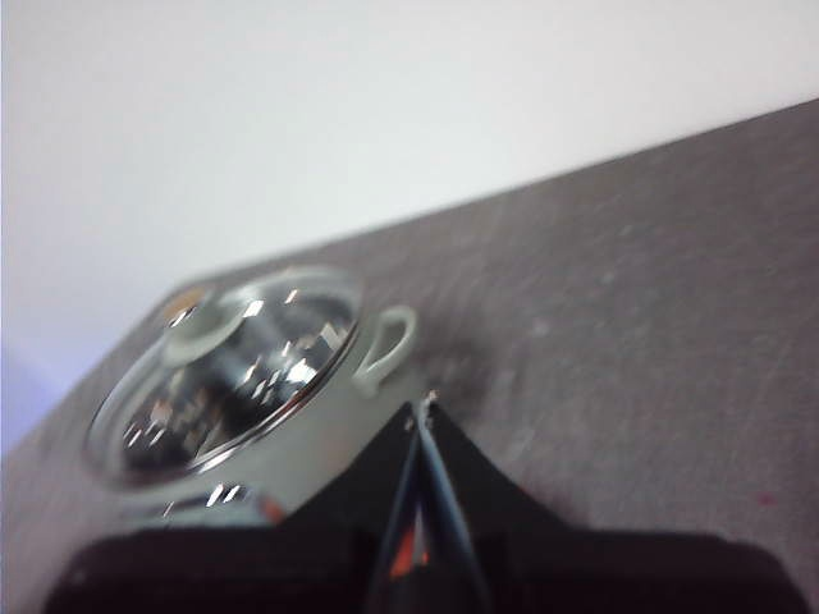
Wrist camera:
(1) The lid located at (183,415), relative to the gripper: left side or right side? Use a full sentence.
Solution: Aligning the TCP with the lid located at (183,415) requires a shift to the left.
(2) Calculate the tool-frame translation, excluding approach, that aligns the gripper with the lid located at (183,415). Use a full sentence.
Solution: The alignment correction needed for the lid located at (183,415) in the tool frame is 21.2cm left and 20.9cm down.
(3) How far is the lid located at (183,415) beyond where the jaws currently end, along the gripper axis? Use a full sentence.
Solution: The approach-axis offset between the TCP and the lid located at (183,415) is 33.6cm.
